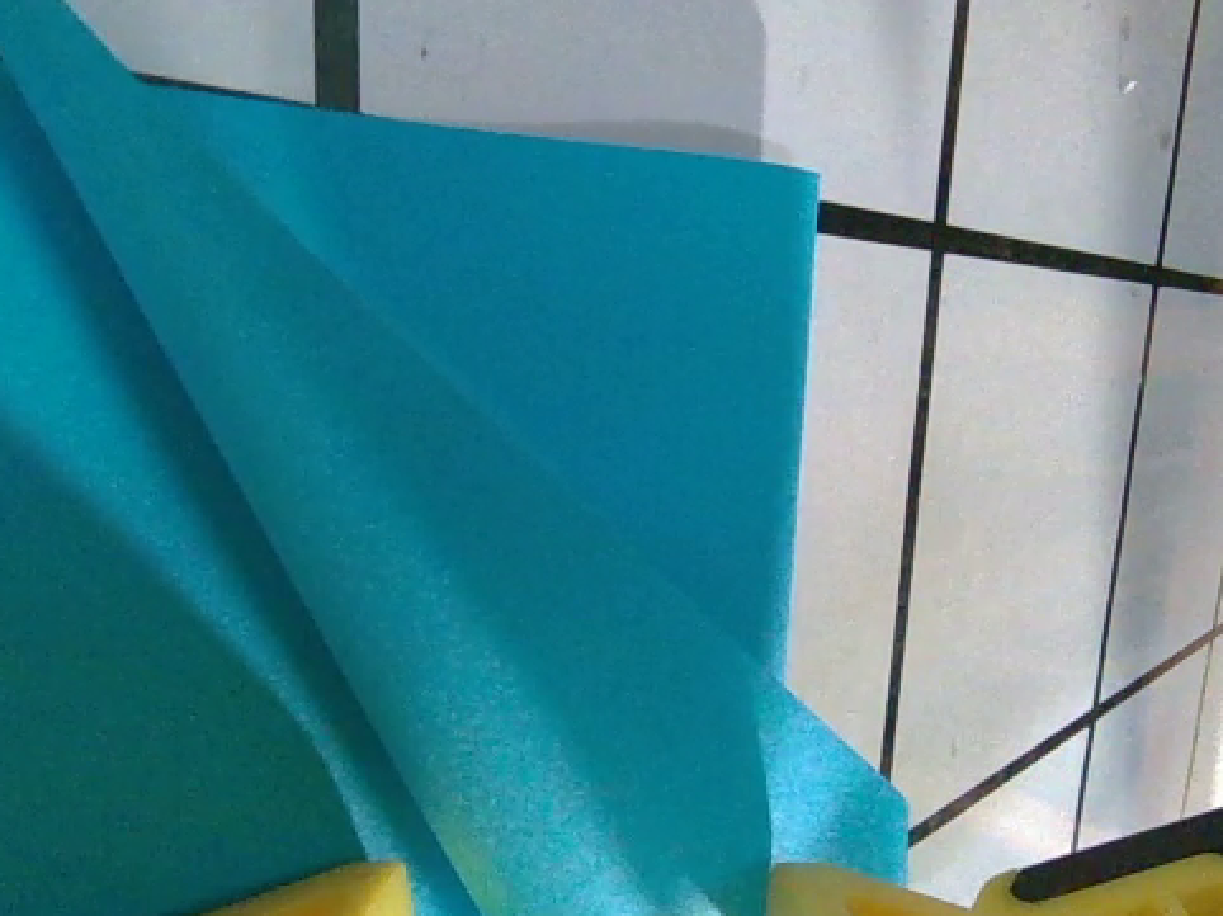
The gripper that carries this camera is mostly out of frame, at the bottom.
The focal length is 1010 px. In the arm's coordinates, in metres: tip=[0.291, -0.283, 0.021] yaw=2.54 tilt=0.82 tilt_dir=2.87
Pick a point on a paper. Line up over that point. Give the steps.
Paper: pixel (523, 691)
Spot straight below the gripper: (577, 905)
Gap right in the picture ~ -0.005 m
Gap up in the picture ~ 0.022 m
Picture right, in the arm's axes = (cos(yaw), sin(yaw)) = (cos(2.54), sin(2.54)) = (-0.824, 0.566)
Picture up, in the arm's axes = (-sin(yaw), cos(yaw)) = (-0.566, -0.824)
Move = gap right * picture right + gap up * picture up = -0.005 * (-0.824, 0.566) + 0.022 * (-0.566, -0.824) = (-0.008, -0.021) m
New position = tip + move = (0.291, -0.283) + (-0.008, -0.021) = (0.283, -0.304) m
Distance to move = sqrt((-0.008)**2 + (-0.021)**2) = 0.022 m
Already lined up (within 0.02 m)? 0.022 >= 0.02, so no
